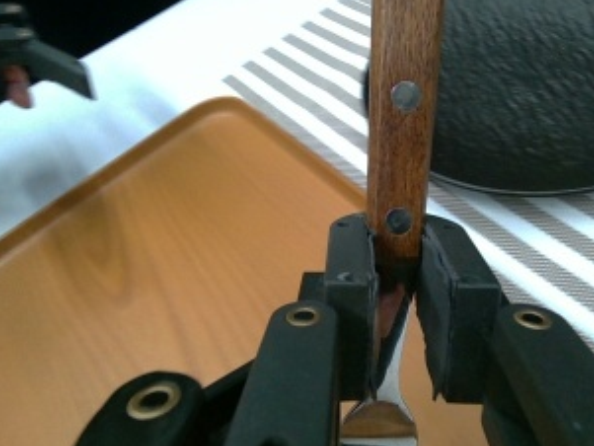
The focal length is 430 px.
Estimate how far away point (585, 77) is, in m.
0.268
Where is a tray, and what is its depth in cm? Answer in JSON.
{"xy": [135, 283], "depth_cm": 26.0}
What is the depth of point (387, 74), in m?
0.076
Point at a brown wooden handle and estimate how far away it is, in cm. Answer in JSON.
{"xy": [407, 2], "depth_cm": 7.4}
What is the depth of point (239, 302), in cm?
23.6
